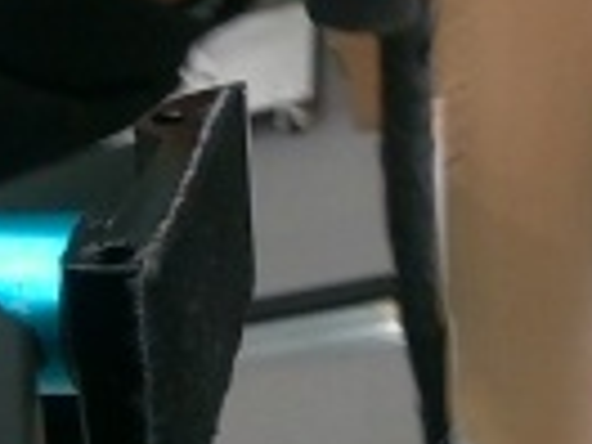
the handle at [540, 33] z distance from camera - 87 mm
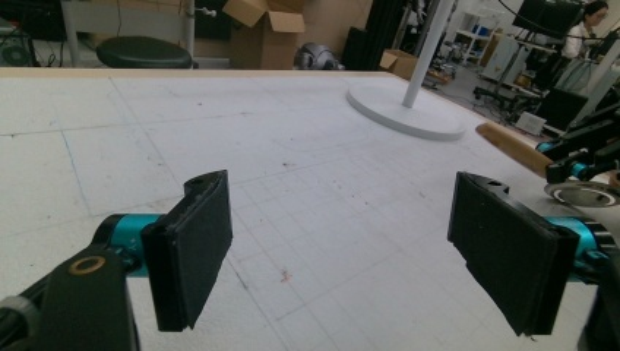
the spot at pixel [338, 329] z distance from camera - 185 mm
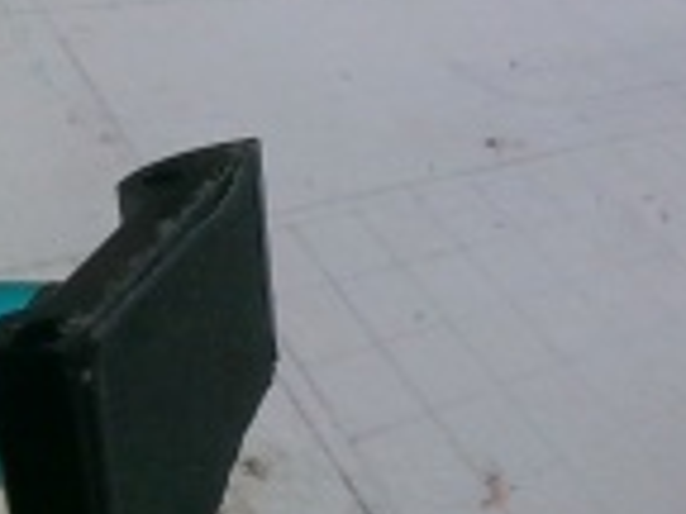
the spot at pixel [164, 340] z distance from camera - 80 mm
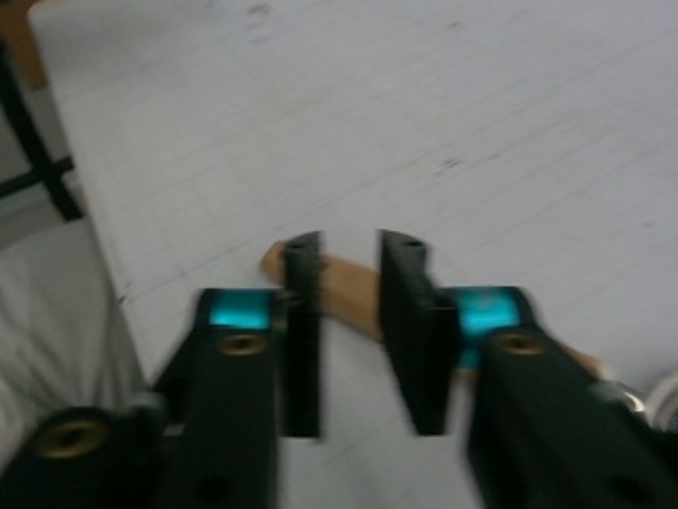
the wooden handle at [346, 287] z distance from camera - 171 mm
